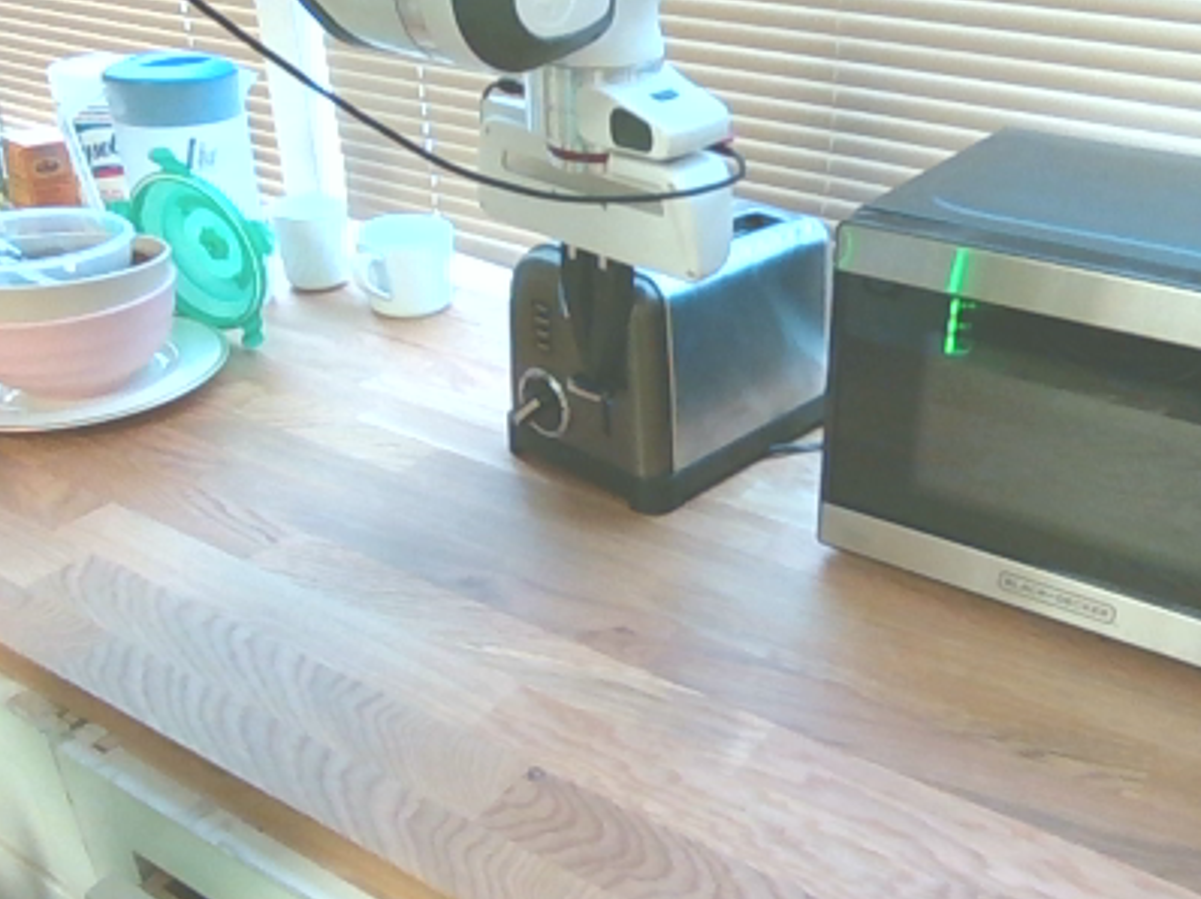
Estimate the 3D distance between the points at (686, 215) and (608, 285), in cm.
10.3
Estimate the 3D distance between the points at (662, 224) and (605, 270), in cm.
7.3
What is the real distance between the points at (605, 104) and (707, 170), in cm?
7.1
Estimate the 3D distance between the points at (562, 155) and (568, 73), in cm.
5.7
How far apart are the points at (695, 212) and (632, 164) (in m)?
0.05
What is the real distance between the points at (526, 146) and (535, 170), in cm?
1.6
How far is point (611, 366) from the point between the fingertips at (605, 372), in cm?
1.5
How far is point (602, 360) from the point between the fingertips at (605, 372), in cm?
2.0
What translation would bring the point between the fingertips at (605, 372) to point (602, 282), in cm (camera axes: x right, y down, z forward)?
0.2, -5.5, -5.1
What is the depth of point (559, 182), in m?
0.78
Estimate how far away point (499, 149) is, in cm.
80.0
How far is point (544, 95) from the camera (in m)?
0.72
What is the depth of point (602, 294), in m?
0.81
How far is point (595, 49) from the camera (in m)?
0.69
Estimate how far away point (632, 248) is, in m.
0.76
